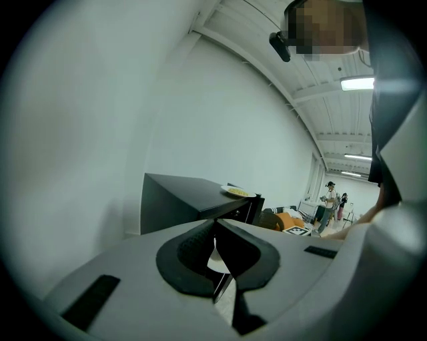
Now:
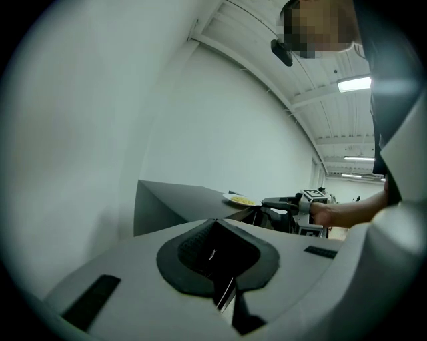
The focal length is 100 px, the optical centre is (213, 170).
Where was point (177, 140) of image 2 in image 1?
[178, 134]
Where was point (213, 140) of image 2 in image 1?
[213, 134]
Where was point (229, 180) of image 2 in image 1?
[228, 173]
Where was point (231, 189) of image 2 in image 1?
[230, 181]
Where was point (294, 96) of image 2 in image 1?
[296, 91]
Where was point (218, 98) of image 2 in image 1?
[219, 92]
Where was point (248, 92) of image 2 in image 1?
[250, 86]
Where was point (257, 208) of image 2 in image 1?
[252, 199]
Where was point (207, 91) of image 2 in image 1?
[209, 85]
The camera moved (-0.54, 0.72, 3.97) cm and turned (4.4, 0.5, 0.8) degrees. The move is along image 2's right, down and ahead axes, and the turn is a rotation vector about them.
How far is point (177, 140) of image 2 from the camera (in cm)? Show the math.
In image 1: (178, 134)
Lens distortion: small
Without the rotation = (178, 134) rotated by (-4.4, -0.5, -0.8) degrees = (177, 143)
Parallax in y = 143 - 140 = 3 px, too small to triangulate
Depth ≈ 80.4 cm
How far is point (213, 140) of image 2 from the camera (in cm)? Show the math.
In image 1: (213, 134)
Lens distortion: small
Without the rotation = (213, 134) rotated by (-4.4, -0.5, -0.8) degrees = (212, 142)
Parallax in y = 142 - 140 = 2 px, too small to triangulate
Depth ≈ 95.3 cm
